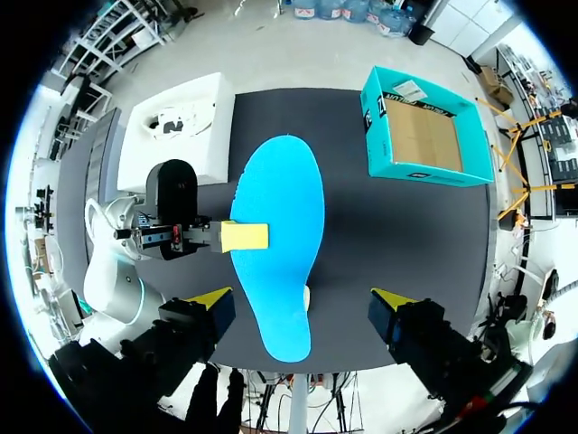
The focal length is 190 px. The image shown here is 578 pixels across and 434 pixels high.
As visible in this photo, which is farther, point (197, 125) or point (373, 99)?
point (197, 125)

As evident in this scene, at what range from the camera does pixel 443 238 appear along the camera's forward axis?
51.1 cm

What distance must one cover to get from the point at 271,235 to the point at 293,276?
0.138 feet

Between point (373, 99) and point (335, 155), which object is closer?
point (373, 99)

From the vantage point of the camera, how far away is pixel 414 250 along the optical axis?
1.686 feet

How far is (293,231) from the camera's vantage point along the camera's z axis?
162 mm

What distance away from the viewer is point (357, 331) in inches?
20.76

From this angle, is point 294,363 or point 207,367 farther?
point 207,367

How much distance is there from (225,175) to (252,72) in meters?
1.424

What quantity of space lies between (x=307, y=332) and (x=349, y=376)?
1219 millimetres

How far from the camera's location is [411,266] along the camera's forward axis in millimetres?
516

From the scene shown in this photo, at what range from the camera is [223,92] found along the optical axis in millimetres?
400

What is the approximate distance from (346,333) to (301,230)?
0.528 metres

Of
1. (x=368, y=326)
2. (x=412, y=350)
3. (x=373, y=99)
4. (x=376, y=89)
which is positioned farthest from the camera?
(x=368, y=326)

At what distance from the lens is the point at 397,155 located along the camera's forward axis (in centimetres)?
49.8

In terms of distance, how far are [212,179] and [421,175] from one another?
55.9cm

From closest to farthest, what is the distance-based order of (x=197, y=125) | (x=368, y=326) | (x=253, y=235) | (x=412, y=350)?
(x=412, y=350), (x=253, y=235), (x=197, y=125), (x=368, y=326)

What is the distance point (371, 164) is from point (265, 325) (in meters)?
0.462

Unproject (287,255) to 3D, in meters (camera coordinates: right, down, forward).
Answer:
(-0.013, 0.029, 0.165)

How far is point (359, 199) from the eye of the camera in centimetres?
51.1

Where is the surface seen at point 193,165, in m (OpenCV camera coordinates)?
(-0.344, -0.179, 0.510)

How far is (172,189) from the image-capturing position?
170mm

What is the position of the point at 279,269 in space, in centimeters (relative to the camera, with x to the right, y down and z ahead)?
(-2.1, 4.3, 16.9)
